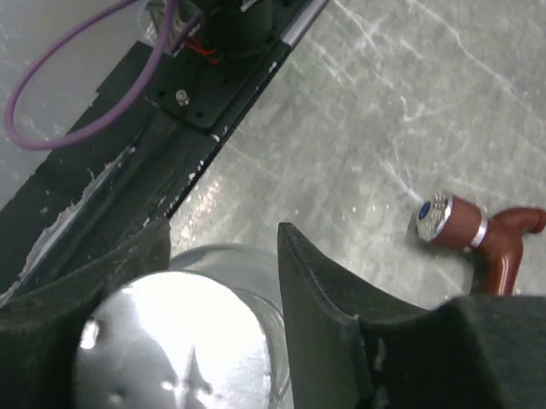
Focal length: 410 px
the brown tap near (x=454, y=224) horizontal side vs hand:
right
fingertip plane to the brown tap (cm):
7
